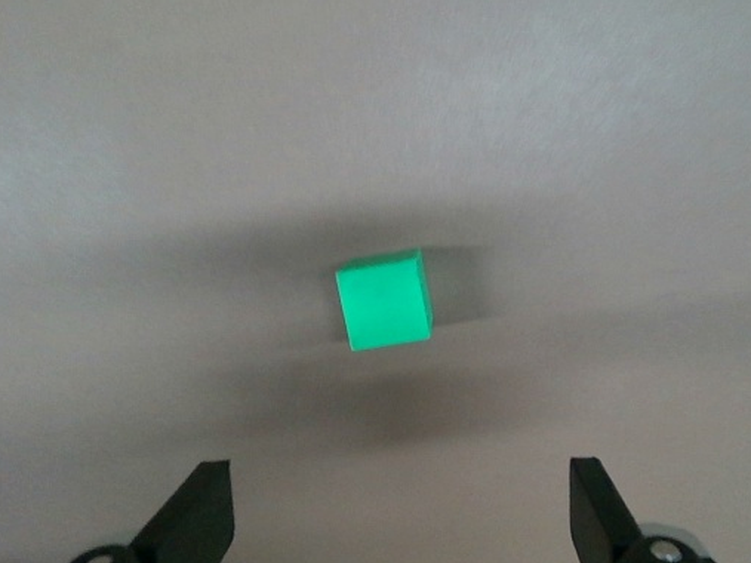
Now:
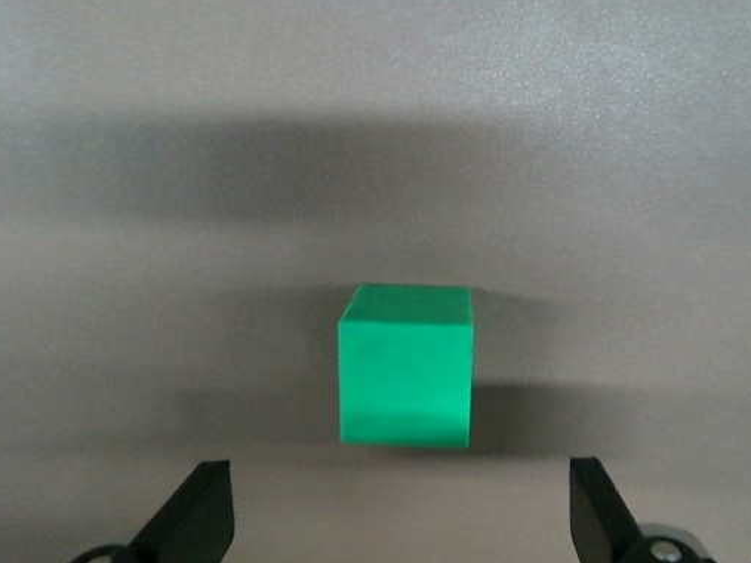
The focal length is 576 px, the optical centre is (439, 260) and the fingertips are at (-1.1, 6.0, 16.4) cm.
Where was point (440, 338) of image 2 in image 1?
[398, 270]
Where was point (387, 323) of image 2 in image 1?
[365, 268]
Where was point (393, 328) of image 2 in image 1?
[366, 269]
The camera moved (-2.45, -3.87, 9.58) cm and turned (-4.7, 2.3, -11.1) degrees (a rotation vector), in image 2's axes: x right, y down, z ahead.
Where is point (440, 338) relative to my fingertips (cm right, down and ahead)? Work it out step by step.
Same point in image 1: (398, 270)
Lens distortion: small
Without the rotation = (398, 270) rotated by (4.7, -2.3, 11.1) degrees = (378, 213)
Disparity in y = 213 - 338 = -125 px
Pixels from centre = 213 - 260 = -47 px
Depth = (focal length × move down - pixels from centre × move ahead) / disparity = (576 × (-3.87) - (-47) × 9.58) / (-125) = (-2229.12 - (-450.26)) / (-125) = -1778.86 / (-125) = 14.2 cm
Right of the camera = (x - centre x) × depth / focal length = (440 - 439) × 14.2 / 576 = 0.0 cm
Down from the camera = (y - centre y) × depth / focal length = (338 - 260) × 14.2 / 576 = 1.9 cm
From the fingertips = (right, down, depth) - fingertips = (0.0, 1.9, 14.2) - (-1.1, 6.0, 16.4) = (1.1, -4.1, -2.2) cm
If I closed now, would that point be between the fingertips? no
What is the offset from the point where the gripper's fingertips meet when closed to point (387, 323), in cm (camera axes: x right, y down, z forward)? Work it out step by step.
Same point in image 1: (365, 268)
Lens distortion: small
Without the rotation = (365, 268) rotated by (4.7, -2.3, 11.1) degrees = (346, 204)
Disparity in y = 204 - 323 = -119 px
Pixels from centre = 204 - 260 = -56 px
Depth = (focal length × move down - pixels from centre × move ahead) / disparity = (576 × (-3.87) - (-56) × 9.58) / (-119) = (-2229.12 - (-536.48)) / (-119) = -1692.64 / (-119) = 14.2 cm
Right of the camera = (x - centre x) × depth / focal length = (387 - 439) × 14.2 / 576 = -1.3 cm
Down from the camera = (y - centre y) × depth / focal length = (323 - 260) × 14.2 / 576 = 1.6 cm
From the fingertips = (right, down, depth) - fingertips = (-1.3, 1.6, 14.2) - (-1.1, 6.0, 16.4) = (-0.2, -4.4, -2.2) cm
If I closed now, would that point be between the fingertips? no
